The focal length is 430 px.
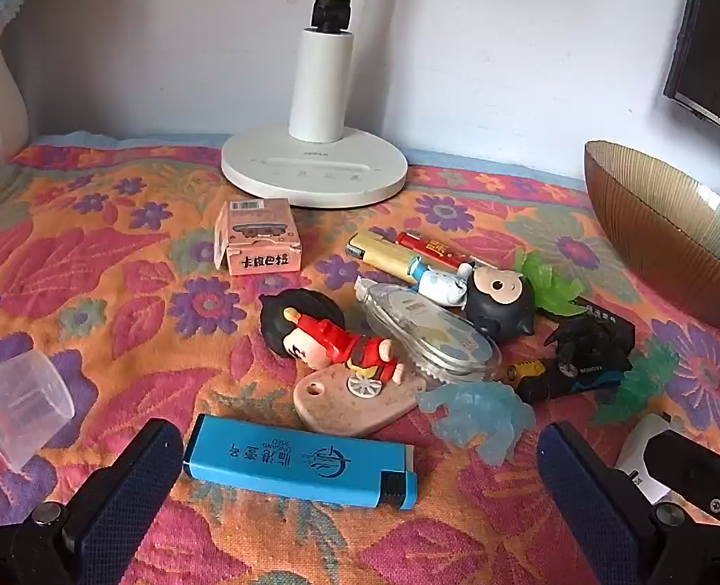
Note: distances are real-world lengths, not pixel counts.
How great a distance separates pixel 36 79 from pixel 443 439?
545 millimetres

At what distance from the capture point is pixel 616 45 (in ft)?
1.262

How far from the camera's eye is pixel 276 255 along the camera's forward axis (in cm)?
22.5

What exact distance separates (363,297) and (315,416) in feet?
0.225

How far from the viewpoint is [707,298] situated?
0.707ft

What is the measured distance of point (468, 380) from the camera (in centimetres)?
17.0

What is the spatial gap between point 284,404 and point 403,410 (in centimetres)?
4.9

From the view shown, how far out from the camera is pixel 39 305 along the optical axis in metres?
0.178

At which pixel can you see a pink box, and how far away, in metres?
(259, 237), 0.225 metres

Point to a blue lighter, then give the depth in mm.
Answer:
[300,465], 135 mm

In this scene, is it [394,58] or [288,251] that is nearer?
[288,251]

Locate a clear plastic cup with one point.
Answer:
(17, 403)

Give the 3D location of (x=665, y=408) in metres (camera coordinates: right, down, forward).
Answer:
(0.176, 0.065, 0.191)

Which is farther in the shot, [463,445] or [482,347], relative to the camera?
[482,347]

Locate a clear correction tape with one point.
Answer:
(435,330)

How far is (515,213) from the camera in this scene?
13.74 inches

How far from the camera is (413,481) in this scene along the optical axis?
136 mm

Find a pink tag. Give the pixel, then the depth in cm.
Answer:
(355,403), 16.3 cm

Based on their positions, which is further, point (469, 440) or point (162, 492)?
point (469, 440)

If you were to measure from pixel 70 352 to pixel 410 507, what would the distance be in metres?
0.162

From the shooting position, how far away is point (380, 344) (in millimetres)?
157

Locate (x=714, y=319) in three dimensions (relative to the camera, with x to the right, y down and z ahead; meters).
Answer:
(0.258, 0.018, 0.228)
